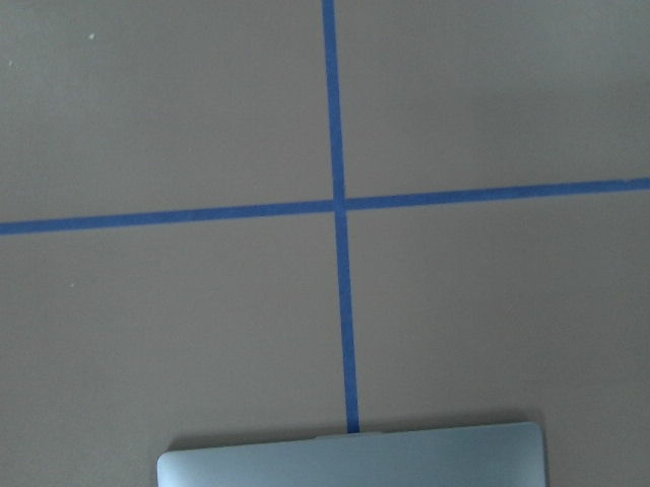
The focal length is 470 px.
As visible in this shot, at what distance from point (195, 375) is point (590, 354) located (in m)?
0.32

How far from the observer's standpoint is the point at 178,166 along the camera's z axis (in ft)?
1.26

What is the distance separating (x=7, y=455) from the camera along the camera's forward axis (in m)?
0.38

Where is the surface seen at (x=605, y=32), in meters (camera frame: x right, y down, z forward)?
(0.233, -0.177, 0.389)

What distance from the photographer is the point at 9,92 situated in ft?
1.27

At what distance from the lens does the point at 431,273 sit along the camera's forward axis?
1.258 ft

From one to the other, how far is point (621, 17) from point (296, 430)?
43.4 centimetres

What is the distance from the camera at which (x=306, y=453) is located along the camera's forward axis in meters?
0.37

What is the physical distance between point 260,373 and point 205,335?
54 mm

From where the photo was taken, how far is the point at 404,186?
38.5 cm

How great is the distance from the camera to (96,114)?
1.266 feet

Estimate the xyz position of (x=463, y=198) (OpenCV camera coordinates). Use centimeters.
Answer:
(11.3, -3.9, 38.5)

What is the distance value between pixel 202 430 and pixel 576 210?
35.2cm

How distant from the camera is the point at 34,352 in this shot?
0.38 m

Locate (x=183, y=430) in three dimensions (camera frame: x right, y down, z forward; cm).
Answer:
(-11.4, 14.9, 37.9)

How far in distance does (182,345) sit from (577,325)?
12.64 inches

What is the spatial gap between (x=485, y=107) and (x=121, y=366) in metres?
0.36

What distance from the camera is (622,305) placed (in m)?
0.38
